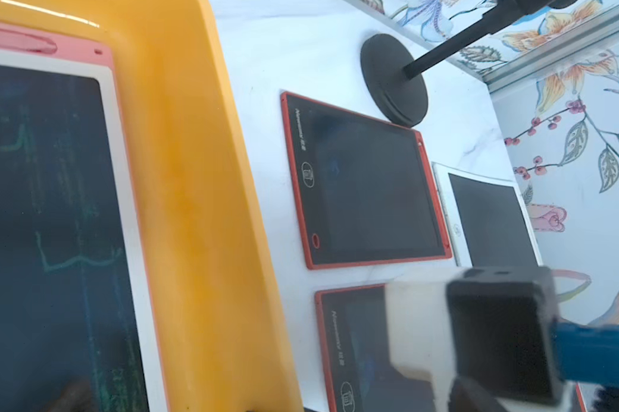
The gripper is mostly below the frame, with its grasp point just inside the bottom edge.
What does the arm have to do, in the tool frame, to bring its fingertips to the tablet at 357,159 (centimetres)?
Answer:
7.9 cm right, 7.0 cm down, 28.4 cm forward
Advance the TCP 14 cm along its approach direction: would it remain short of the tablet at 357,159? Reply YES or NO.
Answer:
YES
